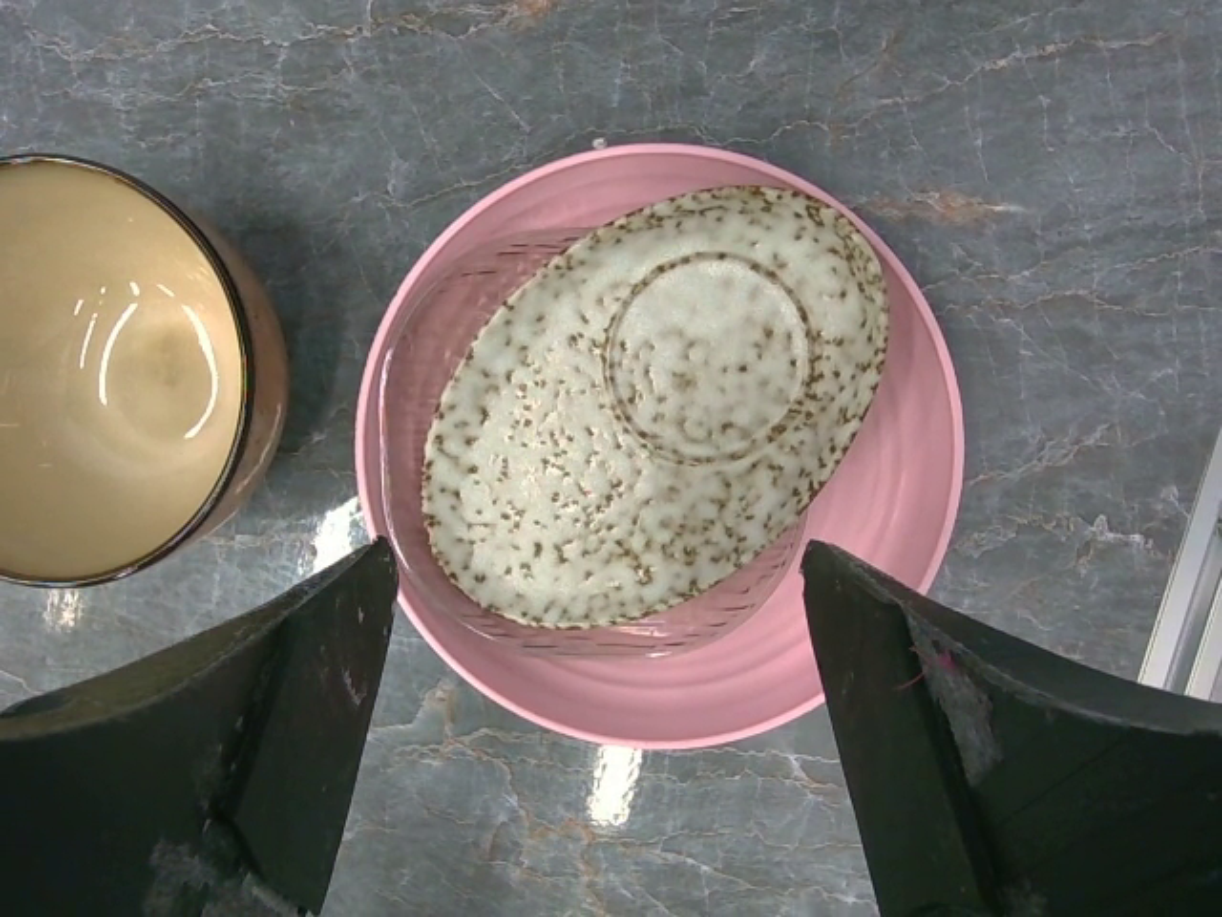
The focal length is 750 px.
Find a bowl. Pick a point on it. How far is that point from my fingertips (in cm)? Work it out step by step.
Where the fingertips would meet: at (598, 564), depth ≈ 14.9 cm
Bowl: at (142, 344), depth ≈ 27.5 cm
Ahead = object depth − fingertip depth = 27.5 − 14.9 = 12.6 cm
Right of the fingertips ≈ -17.1 cm
Down from the fingertips ≈ -6.4 cm
Distance = √(ahead² + right² + down²) = √(12.6² + (-17.1)² + (-6.4)²) = 22.2 cm
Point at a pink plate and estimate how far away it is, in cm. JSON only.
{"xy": [888, 505], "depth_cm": 25.7}
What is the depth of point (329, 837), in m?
0.114
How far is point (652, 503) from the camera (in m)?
0.249
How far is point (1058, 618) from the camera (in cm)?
26.4
